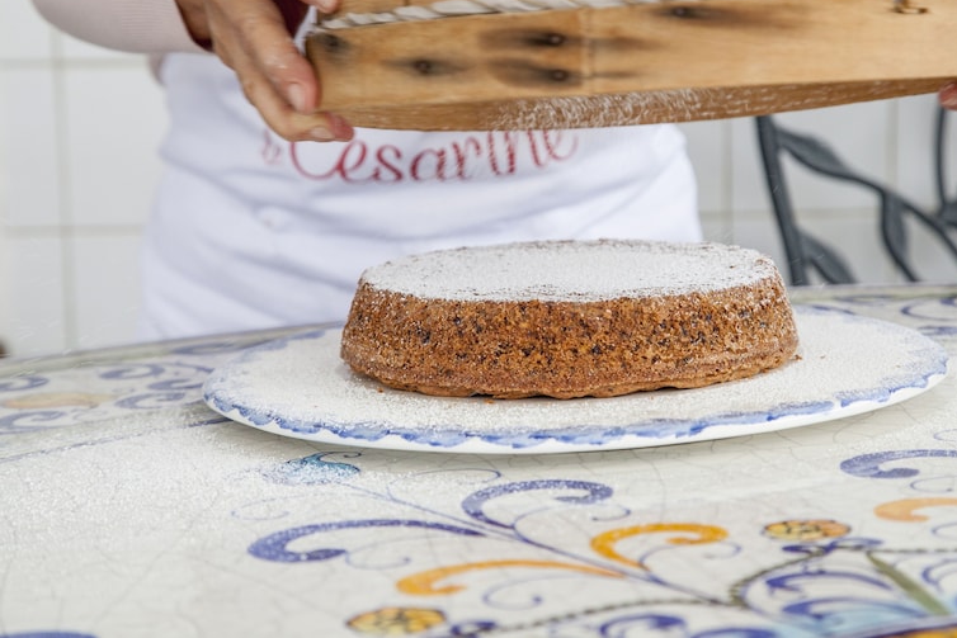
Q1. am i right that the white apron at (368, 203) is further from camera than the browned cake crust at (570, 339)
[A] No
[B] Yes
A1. B

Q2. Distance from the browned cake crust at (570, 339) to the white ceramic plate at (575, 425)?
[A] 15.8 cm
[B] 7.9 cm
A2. B

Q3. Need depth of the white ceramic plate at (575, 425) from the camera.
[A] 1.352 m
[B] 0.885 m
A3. B

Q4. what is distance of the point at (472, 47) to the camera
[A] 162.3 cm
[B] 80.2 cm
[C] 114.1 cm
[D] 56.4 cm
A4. B

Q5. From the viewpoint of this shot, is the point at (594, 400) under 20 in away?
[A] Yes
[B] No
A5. B

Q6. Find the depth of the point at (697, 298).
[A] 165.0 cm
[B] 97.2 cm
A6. B

